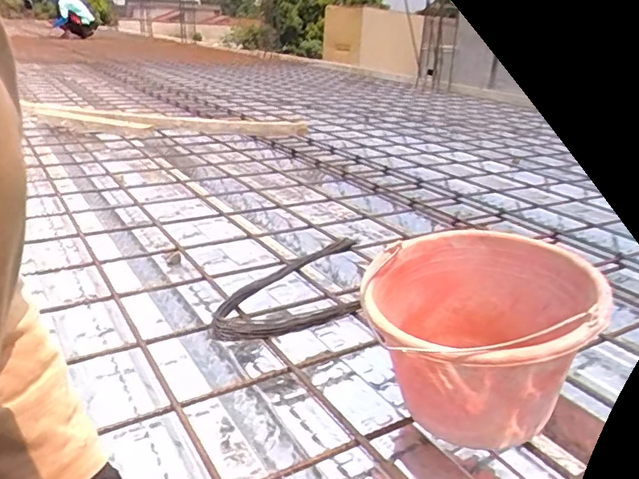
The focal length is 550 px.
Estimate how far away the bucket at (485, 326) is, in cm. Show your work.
Edge pixels: (361, 303), (613, 305)
Actual span ~ 26.3 cm
Span in pixels = sqrt((613 - 361)**2 + (305 - 303)**2) = 252 px
Distance = focal length * actual span / span in pixels = 550 * 26.3 / 252 = 57.4 cm
